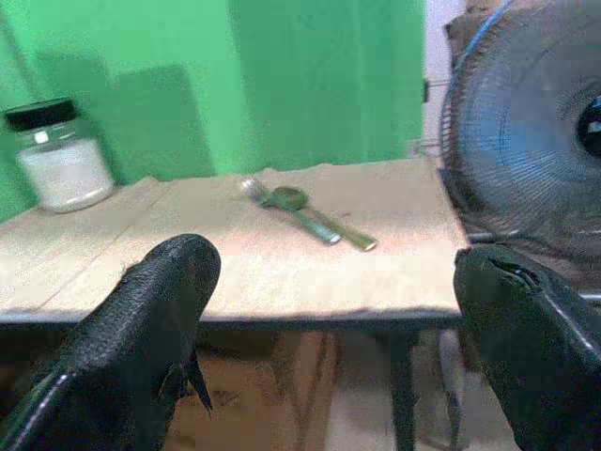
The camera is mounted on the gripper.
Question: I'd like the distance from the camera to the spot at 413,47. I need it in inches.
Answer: 19.7

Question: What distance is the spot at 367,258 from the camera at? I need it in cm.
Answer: 39.0

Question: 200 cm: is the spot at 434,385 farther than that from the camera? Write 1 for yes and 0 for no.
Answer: 0

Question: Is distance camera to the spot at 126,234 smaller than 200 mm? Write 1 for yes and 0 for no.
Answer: 0

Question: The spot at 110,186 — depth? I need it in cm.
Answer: 65.0

